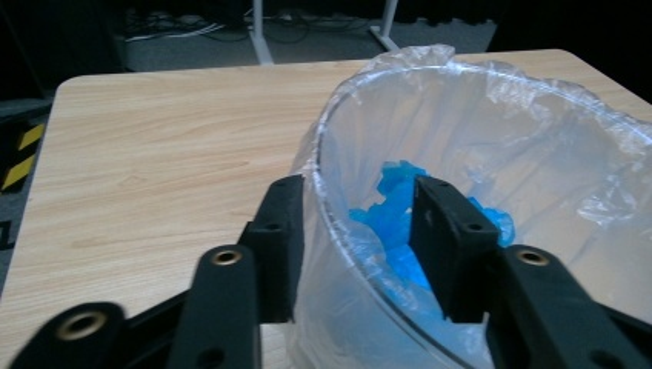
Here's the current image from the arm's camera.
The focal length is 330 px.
Work out how far the spot at (117,99) is from the camera's viewpoint. Answer in cm. Leave out the unit.
36.1

Under 10 cm from the camera, the spot at (220,192)?
No

Length of the straight line joining the spot at (220,192) and the spot at (117,99)? Answer in cm. Leave out the unit.
17.9

What depth would a depth sensor at the camera report for the spot at (197,103)? Answer in cm. Leave out the unit.
37.3

How far does the spot at (308,56) lie from the point of view of this shot? Answer in cm. Leave out the unit.
170.6

How far is it from the spot at (239,139) over to the spot at (296,28)? Answer in cm. Leave out the unit.
174.9

Which one is closer up, the spot at (239,139) or the spot at (94,211)?
spot at (94,211)

